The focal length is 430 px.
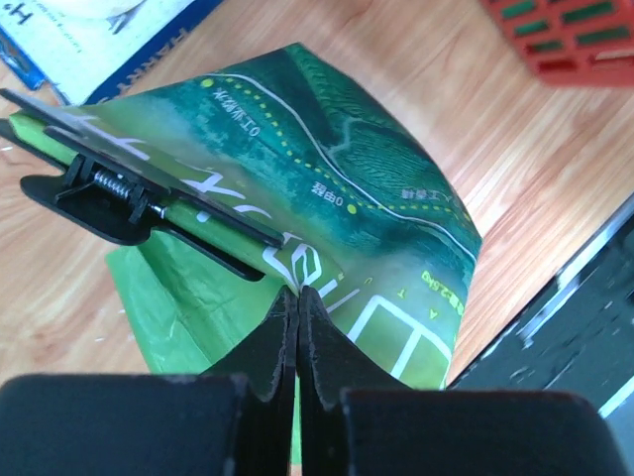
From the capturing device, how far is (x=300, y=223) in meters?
0.168

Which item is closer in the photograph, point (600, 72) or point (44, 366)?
point (600, 72)

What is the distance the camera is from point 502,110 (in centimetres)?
31.8

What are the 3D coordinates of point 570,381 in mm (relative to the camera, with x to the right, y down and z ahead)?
(214, 122, 367)

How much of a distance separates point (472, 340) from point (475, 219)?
0.101m

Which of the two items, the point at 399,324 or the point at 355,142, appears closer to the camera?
the point at 399,324

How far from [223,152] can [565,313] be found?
0.316 meters

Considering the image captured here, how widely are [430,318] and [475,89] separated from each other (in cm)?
21.4

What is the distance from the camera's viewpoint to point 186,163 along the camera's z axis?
0.530 feet

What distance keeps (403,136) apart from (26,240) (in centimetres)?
27.2

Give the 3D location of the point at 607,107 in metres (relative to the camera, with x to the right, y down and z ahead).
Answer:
(0.217, -0.097, 0.326)

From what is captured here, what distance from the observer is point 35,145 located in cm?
13.6

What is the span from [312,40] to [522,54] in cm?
14.4

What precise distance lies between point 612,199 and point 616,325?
10.6cm

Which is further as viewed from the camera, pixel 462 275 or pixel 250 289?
pixel 462 275

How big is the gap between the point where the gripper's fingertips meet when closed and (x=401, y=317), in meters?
0.040

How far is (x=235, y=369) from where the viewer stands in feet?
0.253

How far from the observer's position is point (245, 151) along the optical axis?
0.591 ft

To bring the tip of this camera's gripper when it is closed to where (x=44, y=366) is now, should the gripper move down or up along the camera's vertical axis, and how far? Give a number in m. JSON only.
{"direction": "down", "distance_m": 0.081}

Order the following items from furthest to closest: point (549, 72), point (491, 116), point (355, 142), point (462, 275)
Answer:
point (491, 116) → point (549, 72) → point (355, 142) → point (462, 275)

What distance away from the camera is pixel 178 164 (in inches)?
6.15

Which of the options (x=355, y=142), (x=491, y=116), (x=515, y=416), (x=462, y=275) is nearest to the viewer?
(x=515, y=416)

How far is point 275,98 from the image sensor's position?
191mm

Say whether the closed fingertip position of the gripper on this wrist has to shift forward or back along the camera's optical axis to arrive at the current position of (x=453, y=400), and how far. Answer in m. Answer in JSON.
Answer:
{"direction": "back", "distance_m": 0.116}

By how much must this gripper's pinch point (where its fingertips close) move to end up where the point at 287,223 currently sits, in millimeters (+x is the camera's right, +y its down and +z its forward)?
(-4, -24, 14)

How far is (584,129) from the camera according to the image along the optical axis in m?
0.328

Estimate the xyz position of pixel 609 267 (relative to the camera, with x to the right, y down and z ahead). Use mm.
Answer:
(235, 24, 350)
